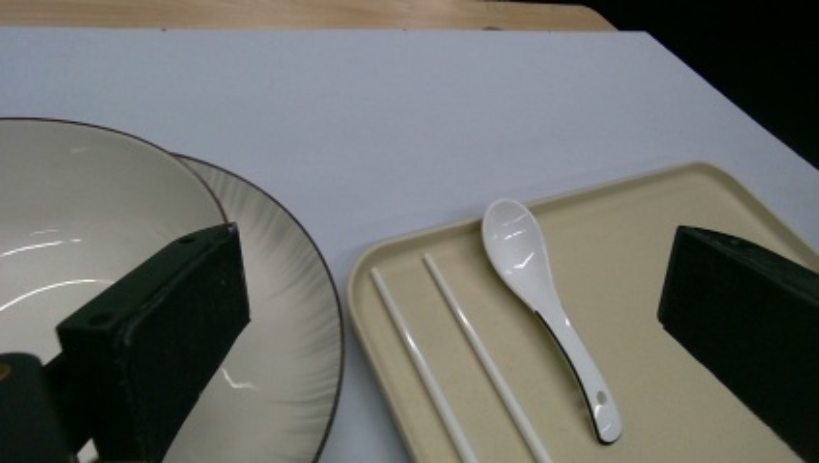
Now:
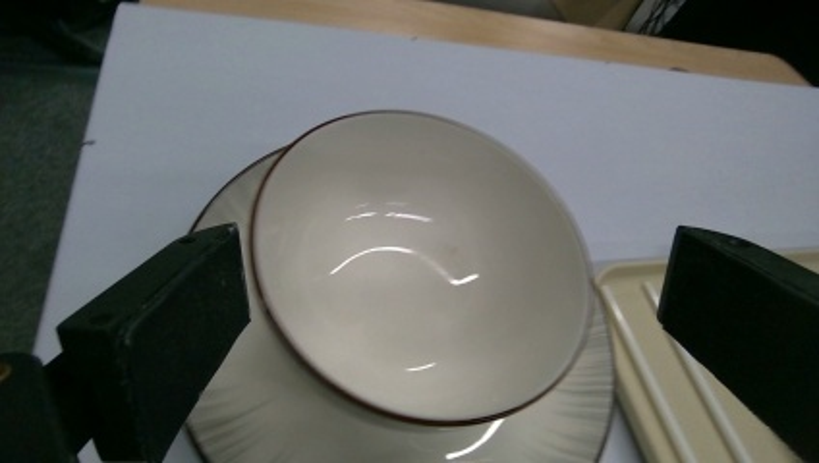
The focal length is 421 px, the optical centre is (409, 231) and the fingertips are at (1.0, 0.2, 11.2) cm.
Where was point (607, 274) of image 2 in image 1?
[371, 255]
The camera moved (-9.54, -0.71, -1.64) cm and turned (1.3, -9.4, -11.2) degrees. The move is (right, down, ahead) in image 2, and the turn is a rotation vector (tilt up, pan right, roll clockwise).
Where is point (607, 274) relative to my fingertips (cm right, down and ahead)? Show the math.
Match in image 1: (371, 255)
Lens distortion: small
With the camera's turn undone = (371, 255) rotated by (-1.3, 9.4, 11.2) degrees = (435, 263)
Disparity in x = 435 - 607 = -172 px
Pixels from centre = 435 - 409 = 26 px
Depth = (focal length × move right - pixels from centre × move ahead) / disparity = (421 × (-9.54) - 26 × (-1.64)) / (-172) = (-4016.34 - (-42.64)) / (-172) = -3973.7 / (-172) = 23.1 cm
Right of the camera = (x - centre x) × depth / focal length = (607 - 409) × 23.1 / 421 = 10.9 cm
Down from the camera = (y - centre y) × depth / focal length = (274 - 231) × 23.1 / 421 = 2.4 cm
Offset = (right, down, depth) - fingertips = (10.9, 2.4, 23.1) - (1.0, 0.2, 11.2) = (9.9, 2.2, 11.9) cm
Between the fingers? no
